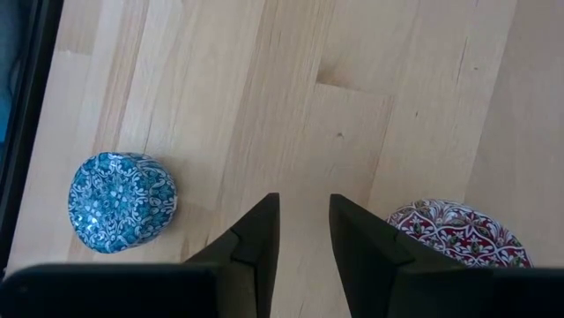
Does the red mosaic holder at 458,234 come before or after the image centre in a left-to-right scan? After.
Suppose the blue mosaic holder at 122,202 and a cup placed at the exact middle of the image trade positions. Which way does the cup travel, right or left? Left.
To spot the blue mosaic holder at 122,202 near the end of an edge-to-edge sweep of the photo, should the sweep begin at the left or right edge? Right.
